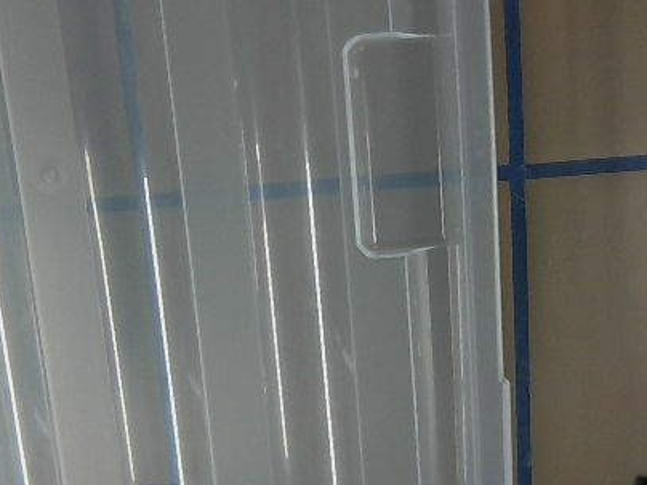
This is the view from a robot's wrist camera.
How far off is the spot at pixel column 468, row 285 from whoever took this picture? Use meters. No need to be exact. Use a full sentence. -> From the look of it, the spot at pixel column 468, row 285 is 0.32 metres from the camera.
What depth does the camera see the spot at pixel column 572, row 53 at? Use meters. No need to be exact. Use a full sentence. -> The distance between the camera and the spot at pixel column 572, row 53 comes out to 0.47 metres.
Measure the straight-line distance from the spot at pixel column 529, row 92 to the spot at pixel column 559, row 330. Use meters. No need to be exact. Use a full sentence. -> The segment joining the spot at pixel column 529, row 92 and the spot at pixel column 559, row 330 has a length of 0.16 metres.
